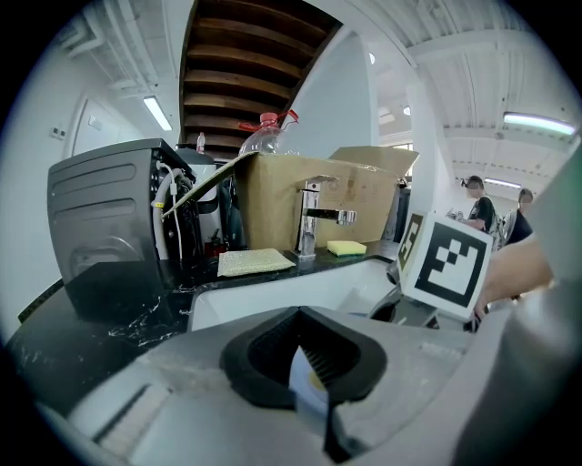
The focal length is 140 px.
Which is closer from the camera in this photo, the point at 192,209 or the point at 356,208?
the point at 356,208

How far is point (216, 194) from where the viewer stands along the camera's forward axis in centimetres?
109.7

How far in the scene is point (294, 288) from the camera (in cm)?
25.5

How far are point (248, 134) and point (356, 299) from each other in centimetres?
216.4

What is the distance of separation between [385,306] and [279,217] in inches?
10.63

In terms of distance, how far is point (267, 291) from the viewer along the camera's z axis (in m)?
0.23

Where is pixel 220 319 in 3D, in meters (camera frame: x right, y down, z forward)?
(-0.122, 0.138, 0.190)

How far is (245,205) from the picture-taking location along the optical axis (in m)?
0.38

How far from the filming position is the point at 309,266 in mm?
271

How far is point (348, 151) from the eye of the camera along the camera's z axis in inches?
31.11

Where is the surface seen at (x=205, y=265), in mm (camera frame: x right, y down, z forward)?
(-166, 56, 228)

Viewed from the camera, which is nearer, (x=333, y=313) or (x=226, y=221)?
(x=333, y=313)

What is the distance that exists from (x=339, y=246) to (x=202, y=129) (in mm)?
2163

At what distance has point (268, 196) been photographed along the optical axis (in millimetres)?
303

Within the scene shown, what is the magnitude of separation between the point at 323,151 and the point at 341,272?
1133mm

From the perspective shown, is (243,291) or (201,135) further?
(201,135)

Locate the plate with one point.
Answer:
[303,384]

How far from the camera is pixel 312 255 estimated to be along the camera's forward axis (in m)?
0.32
